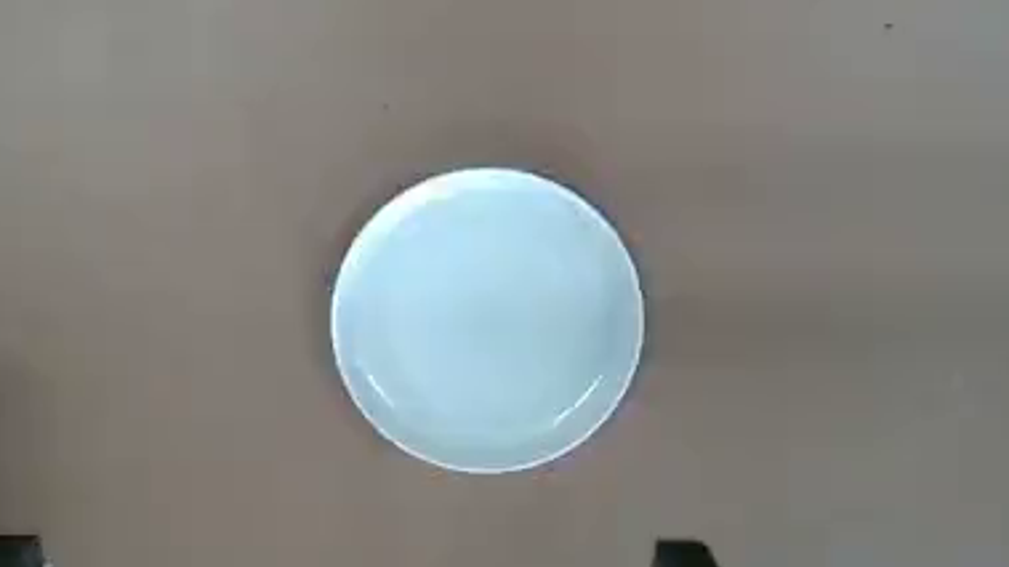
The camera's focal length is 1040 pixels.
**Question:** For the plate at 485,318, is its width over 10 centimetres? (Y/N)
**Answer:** Y.

